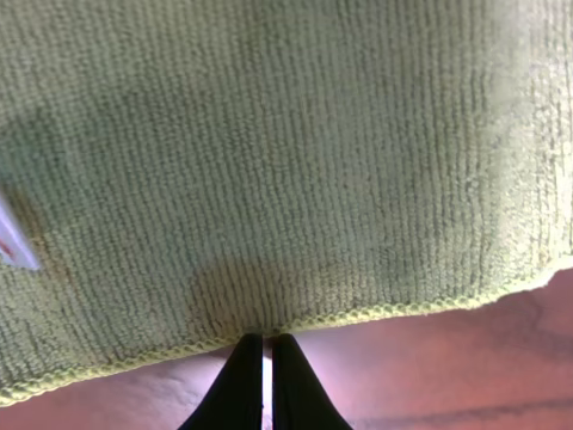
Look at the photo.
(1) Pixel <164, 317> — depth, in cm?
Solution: 8.9
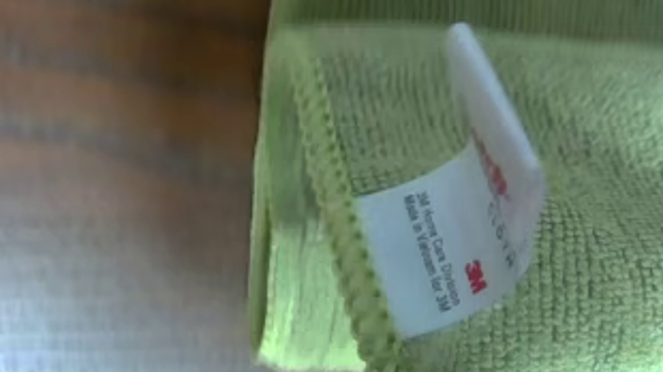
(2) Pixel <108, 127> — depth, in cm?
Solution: 14.5
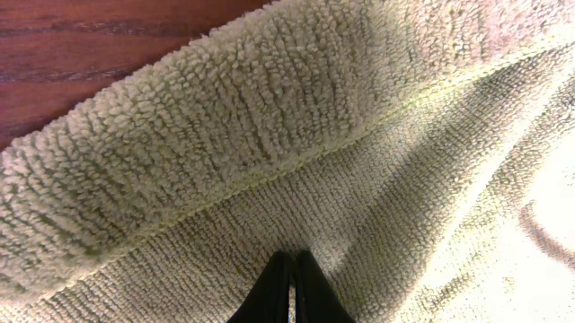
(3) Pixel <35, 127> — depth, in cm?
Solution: 7.7
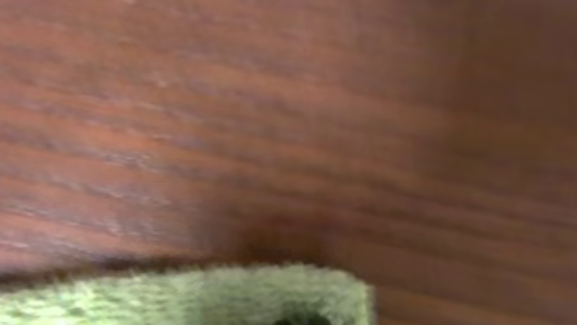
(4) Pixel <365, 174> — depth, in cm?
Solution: 10.7
